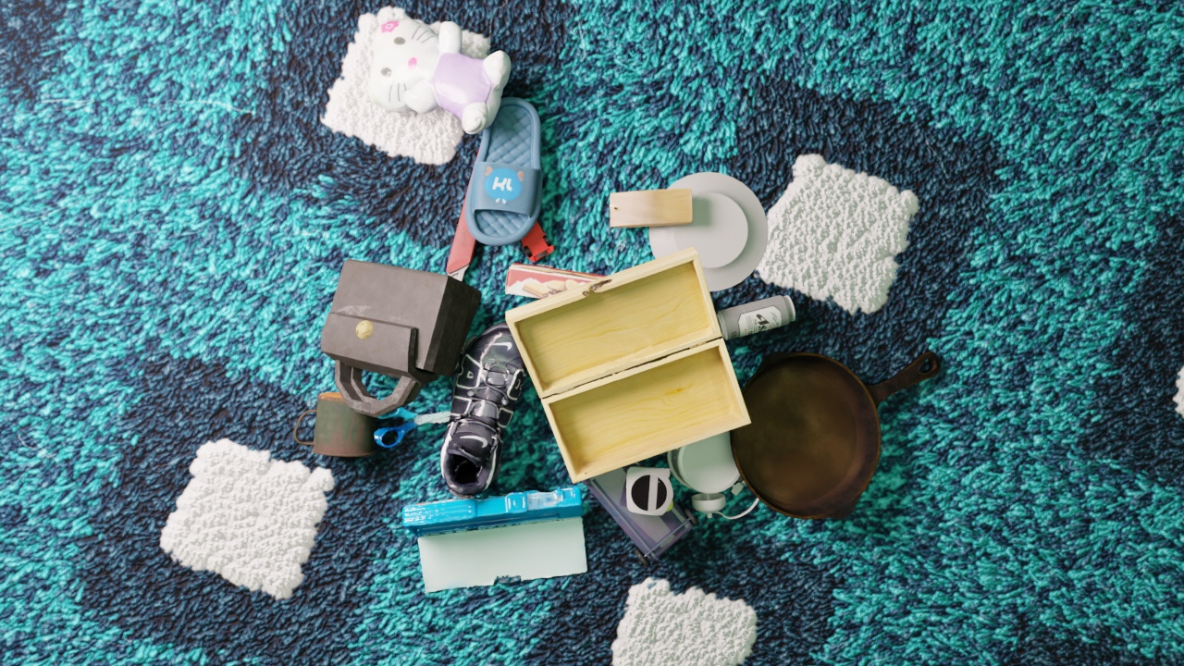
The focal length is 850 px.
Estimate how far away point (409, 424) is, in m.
1.189
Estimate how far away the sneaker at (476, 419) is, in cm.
113.4
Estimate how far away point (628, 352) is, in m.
1.047
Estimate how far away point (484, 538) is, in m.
1.169
